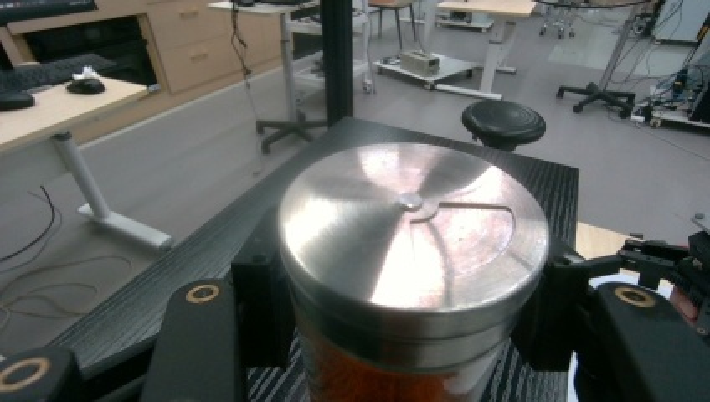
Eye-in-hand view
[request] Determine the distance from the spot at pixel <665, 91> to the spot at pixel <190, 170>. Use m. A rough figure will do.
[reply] Close to 3.1 m.
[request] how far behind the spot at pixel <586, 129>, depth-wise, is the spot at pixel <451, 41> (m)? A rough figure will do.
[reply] 1.7 m behind.
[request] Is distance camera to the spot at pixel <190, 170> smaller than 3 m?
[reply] yep
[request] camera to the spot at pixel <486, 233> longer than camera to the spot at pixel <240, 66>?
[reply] nope
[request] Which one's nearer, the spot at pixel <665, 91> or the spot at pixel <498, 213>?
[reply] the spot at pixel <498, 213>
